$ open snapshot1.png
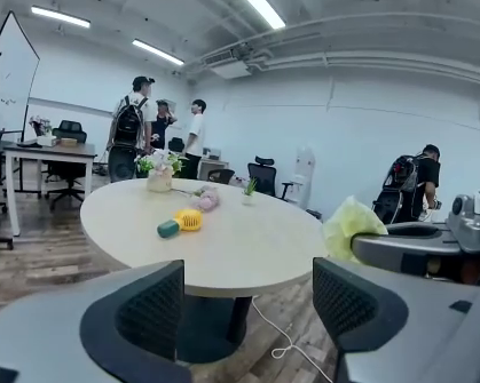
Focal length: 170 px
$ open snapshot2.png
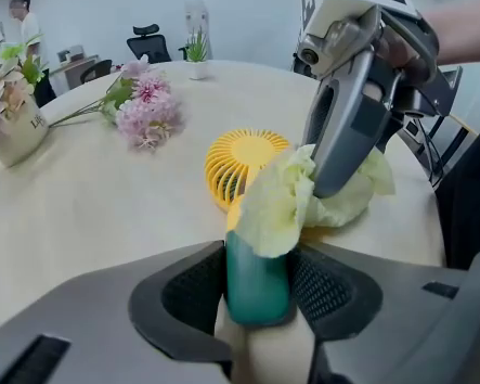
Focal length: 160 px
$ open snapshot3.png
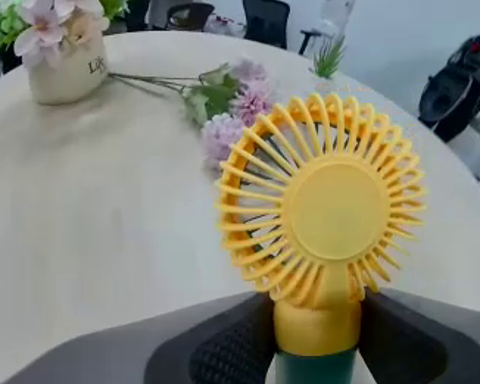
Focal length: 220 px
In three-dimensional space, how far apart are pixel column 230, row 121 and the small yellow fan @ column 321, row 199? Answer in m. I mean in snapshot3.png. 0.16 meters
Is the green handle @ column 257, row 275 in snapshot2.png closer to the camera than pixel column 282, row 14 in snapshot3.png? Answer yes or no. yes
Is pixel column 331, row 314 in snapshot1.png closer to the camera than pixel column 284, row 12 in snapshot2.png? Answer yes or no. yes
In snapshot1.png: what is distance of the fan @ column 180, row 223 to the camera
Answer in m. 0.48 meters
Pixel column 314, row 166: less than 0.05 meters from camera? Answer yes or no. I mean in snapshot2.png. no
